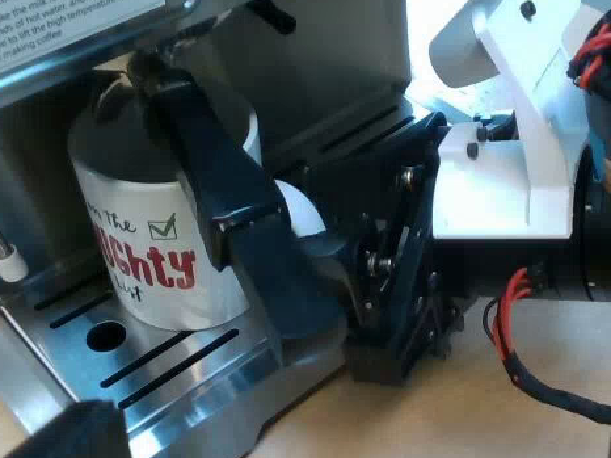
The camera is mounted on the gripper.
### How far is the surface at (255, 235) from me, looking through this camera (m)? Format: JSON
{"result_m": 0.241}

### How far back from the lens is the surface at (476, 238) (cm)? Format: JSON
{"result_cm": 29.3}

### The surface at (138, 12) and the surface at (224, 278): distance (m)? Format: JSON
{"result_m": 0.150}

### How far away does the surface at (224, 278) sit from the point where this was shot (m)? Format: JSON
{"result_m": 0.371}

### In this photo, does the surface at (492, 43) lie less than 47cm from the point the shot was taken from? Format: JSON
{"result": true}

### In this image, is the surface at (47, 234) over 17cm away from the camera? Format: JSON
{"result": true}

